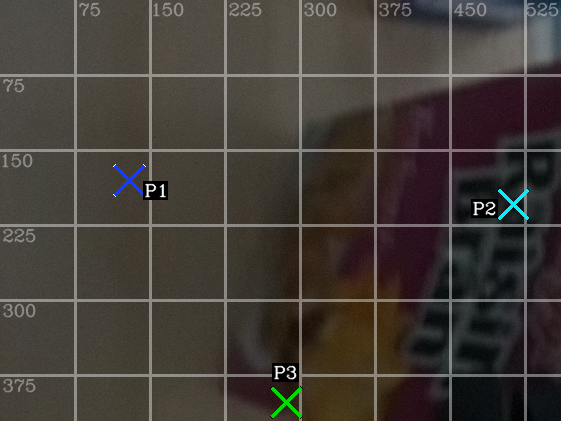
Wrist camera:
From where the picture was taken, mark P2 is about 128 millimetres away.
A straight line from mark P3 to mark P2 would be 72 millimetres long.
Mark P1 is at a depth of 202 millimetres.
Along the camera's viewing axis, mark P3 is 172 millimetres out.
